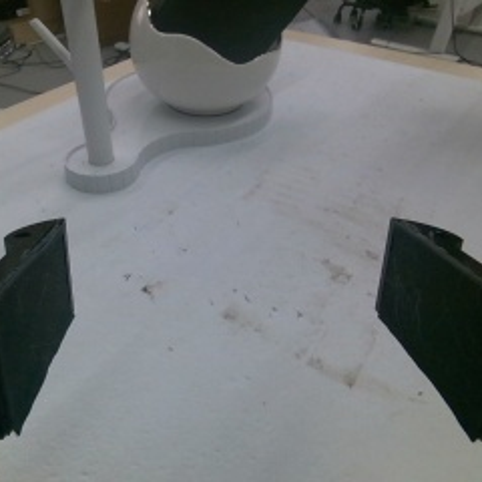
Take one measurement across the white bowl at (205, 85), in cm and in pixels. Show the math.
Physical span ≈ 11.9 cm
Edge pixels: (131, 45), (263, 89)
Span in the image = √((263 − 131)² + (89 − 45)²) = 139 px
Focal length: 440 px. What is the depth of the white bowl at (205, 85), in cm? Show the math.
Distance from the camera = focal length × physical span / span in the image = 440 × 11.9 / 139 = 37.7 cm
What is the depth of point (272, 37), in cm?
36.5
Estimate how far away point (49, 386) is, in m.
0.205
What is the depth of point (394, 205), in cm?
32.1
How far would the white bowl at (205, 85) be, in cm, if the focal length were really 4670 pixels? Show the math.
Distance from the camera = focal length × physical span / span in the image = 4670 × 11.9 / 139 = 399.8 cm
